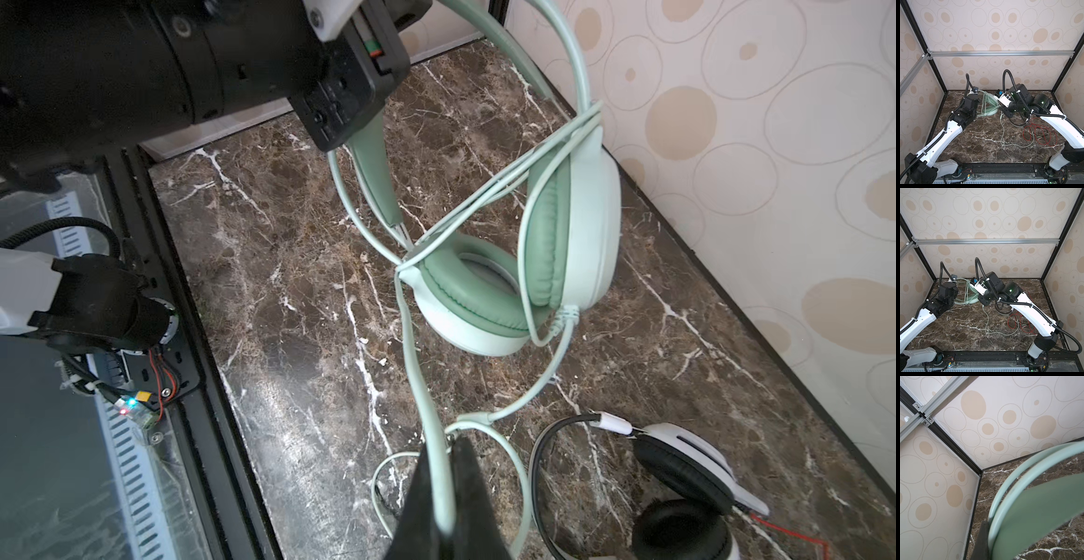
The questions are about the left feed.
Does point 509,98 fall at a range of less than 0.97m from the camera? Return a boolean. true
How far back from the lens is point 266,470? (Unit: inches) ~15.1in
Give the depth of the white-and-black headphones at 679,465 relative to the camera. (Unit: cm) ~34.1cm
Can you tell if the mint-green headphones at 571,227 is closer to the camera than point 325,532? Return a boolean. true
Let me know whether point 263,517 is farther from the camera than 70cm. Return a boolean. false
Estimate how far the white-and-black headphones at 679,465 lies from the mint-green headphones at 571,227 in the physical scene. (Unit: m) ~0.325m
